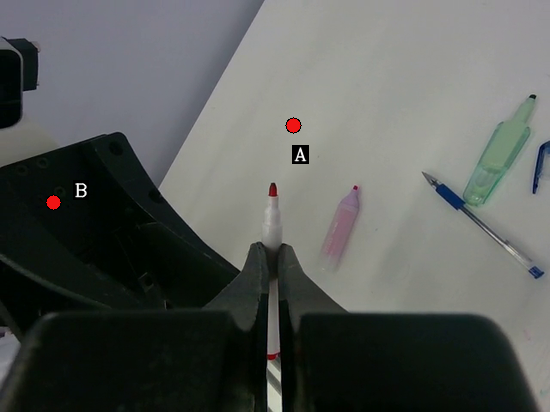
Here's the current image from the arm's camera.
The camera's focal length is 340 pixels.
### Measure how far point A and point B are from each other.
approx. 36.9 centimeters

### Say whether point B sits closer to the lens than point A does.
yes

